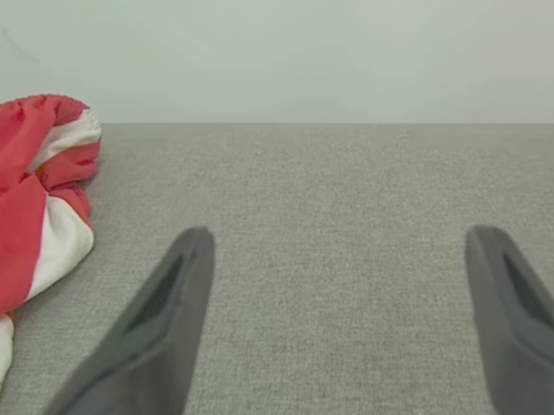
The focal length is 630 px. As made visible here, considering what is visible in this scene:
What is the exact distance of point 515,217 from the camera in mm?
321

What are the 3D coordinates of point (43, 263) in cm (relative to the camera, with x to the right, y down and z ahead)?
(-10.7, 2.6, 29.6)

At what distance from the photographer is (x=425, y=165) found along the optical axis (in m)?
0.383

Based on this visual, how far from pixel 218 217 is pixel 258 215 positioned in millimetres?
22

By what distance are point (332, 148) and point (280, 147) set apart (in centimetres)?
3.5

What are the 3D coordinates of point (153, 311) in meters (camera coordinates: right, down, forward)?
(-0.018, 0.015, 0.093)

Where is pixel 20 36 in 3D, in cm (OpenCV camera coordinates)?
(-25.2, -16.9, 63.9)

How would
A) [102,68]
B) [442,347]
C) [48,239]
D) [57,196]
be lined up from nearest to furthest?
[442,347] < [48,239] < [57,196] < [102,68]

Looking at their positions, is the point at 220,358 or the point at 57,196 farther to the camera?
the point at 57,196

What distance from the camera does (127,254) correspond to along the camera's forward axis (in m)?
0.320

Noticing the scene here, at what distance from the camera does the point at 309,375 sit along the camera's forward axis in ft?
0.789

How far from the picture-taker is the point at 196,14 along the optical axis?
0.612 m

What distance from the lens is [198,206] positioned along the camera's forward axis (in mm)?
357

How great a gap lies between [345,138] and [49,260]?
0.216 metres

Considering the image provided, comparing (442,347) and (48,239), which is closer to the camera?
(442,347)

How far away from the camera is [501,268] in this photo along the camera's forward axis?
9.2cm

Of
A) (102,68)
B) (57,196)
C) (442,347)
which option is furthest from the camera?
(102,68)

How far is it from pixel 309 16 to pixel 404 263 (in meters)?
0.375

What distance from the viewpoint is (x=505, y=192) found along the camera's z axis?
0.346 meters

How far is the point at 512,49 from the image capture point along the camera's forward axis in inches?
23.46

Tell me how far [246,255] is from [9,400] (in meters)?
0.121

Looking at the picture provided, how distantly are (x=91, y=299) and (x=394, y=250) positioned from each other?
14.5 cm
